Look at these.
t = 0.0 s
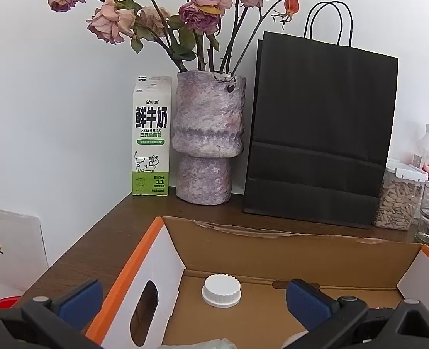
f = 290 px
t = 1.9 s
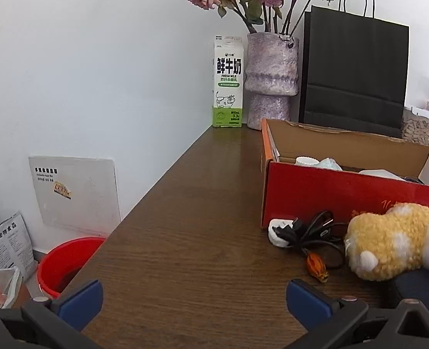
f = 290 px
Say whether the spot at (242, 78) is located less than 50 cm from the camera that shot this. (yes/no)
No.
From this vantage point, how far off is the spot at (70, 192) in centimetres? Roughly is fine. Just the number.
103
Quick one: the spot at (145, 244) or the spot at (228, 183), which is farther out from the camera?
spot at (228, 183)
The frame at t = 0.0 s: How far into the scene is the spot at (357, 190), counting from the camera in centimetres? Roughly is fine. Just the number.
49
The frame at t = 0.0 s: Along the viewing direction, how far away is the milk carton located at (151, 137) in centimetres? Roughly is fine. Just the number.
54
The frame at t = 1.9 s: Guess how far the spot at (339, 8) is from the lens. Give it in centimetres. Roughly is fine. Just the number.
62
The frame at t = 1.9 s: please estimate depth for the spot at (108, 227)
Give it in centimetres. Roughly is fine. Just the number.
105
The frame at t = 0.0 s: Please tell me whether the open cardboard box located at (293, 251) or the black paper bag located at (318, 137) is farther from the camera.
black paper bag
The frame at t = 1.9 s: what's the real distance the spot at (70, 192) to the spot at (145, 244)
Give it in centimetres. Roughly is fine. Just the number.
92
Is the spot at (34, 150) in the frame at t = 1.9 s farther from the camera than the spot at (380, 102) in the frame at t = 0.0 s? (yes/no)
Yes.
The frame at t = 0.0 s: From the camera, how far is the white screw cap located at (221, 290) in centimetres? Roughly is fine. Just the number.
27
